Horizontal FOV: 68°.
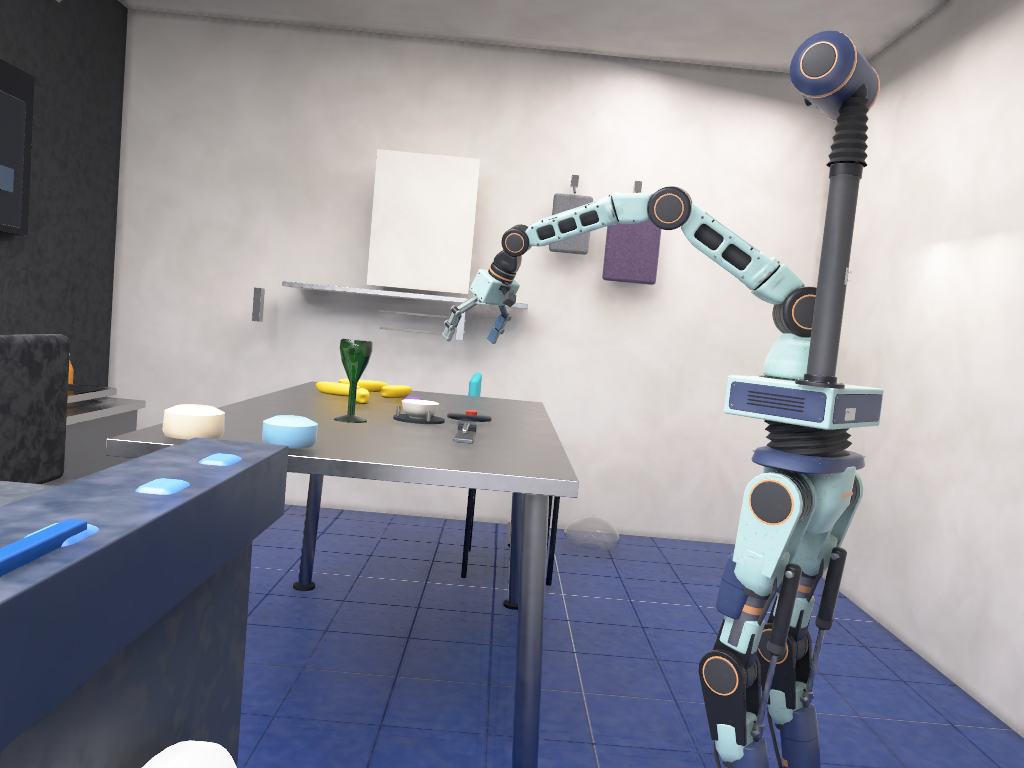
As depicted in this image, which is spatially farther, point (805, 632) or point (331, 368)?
point (331, 368)

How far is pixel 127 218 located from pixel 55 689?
4.396 metres

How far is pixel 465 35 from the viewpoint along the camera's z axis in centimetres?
413.8

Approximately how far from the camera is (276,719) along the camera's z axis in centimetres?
211.6

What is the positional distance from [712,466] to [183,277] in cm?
322.1

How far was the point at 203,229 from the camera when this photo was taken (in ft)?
14.091

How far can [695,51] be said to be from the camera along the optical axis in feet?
13.330

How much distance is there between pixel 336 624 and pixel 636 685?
1.099 meters

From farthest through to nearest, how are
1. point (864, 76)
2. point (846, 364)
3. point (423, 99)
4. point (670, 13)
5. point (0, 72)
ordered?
point (423, 99) → point (846, 364) → point (670, 13) → point (0, 72) → point (864, 76)

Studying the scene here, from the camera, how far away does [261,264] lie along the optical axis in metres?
4.311

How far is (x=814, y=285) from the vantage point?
4339mm

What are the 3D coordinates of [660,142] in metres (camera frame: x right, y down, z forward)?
(0.836, -1.359, 4.274)

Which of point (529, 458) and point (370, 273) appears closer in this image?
point (529, 458)

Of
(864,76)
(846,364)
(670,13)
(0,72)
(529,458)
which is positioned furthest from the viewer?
(846,364)

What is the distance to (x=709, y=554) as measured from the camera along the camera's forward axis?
165.03 inches

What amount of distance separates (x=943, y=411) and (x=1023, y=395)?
1.500 ft

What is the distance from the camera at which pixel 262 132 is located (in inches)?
167.58

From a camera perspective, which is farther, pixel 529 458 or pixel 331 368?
pixel 331 368

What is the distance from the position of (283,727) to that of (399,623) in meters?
0.804

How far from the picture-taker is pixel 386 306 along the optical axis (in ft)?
14.218

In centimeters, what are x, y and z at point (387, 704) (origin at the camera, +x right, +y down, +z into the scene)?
(-36.9, 95.1, 225.3)

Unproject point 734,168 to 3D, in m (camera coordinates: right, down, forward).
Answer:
(1.256, -1.216, 4.287)

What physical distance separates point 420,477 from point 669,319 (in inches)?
121.07
